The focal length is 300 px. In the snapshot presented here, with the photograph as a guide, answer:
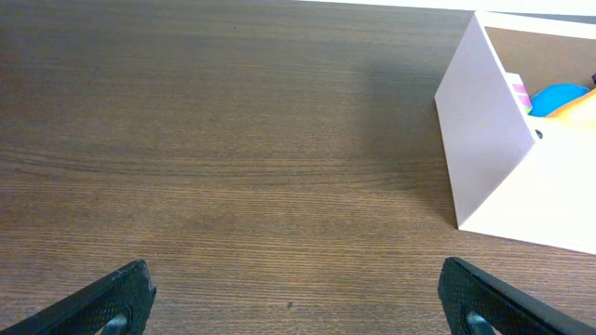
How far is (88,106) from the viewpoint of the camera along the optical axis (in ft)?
1.08

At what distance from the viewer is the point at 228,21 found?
0.47 m

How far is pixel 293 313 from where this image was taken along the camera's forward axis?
0.20m

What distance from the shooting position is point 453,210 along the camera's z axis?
0.27m

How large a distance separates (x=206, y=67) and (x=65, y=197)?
0.22 metres

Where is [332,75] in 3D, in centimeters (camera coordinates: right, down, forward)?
(4.3, -12.0, 39.2)

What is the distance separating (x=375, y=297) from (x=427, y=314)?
37 mm

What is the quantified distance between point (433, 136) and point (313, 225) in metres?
0.18

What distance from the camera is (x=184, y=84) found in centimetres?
36.3

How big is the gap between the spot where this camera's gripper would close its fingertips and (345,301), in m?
0.13

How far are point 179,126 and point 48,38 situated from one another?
0.912 ft

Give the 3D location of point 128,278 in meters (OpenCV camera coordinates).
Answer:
(-0.047, 0.030, 0.083)

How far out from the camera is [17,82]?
348 millimetres

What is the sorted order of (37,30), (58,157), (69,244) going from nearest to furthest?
(69,244)
(58,157)
(37,30)

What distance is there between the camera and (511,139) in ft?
0.65

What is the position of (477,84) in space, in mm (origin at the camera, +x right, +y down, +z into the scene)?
(155, -74, 262)

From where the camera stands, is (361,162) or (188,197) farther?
(361,162)

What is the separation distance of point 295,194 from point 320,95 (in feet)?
0.49

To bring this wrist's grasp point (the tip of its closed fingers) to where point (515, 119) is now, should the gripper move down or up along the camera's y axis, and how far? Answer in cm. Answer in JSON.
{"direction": "up", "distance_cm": 6.6}

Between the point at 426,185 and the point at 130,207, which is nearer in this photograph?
the point at 130,207

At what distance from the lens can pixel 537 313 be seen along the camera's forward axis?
0.06m

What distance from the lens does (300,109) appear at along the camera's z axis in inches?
13.51

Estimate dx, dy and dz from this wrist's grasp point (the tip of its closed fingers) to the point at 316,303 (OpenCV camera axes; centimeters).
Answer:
(1.2, 6.0, 11.4)

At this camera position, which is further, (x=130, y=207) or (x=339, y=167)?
(x=339, y=167)

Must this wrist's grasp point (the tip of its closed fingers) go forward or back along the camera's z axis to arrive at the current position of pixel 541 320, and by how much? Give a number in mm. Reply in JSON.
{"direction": "back", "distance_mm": 37}

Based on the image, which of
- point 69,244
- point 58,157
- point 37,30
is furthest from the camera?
point 37,30

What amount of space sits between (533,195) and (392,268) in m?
0.11
